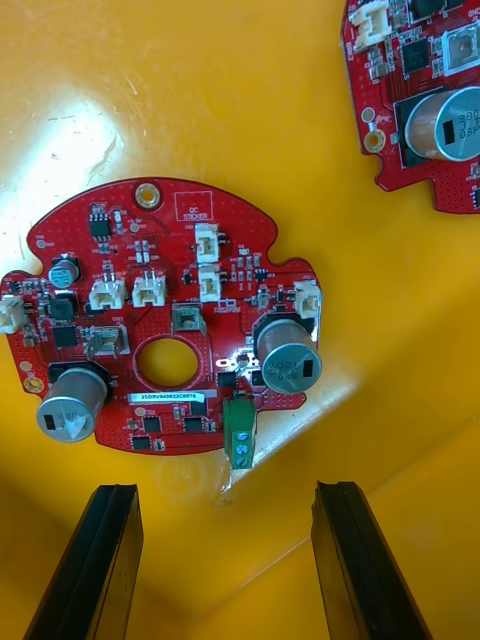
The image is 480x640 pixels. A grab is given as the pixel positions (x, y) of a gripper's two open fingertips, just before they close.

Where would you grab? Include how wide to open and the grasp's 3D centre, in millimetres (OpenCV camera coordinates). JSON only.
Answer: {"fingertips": [[14, 367], [138, 413]], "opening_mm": 38, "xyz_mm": [-45, 24, 117]}

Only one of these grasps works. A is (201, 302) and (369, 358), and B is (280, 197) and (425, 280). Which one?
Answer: A

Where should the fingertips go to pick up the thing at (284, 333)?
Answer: [[246, 292], [341, 366]]

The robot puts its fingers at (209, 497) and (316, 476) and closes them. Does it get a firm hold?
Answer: No

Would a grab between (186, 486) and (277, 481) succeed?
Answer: No

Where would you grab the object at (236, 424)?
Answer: [[189, 422], [288, 424]]

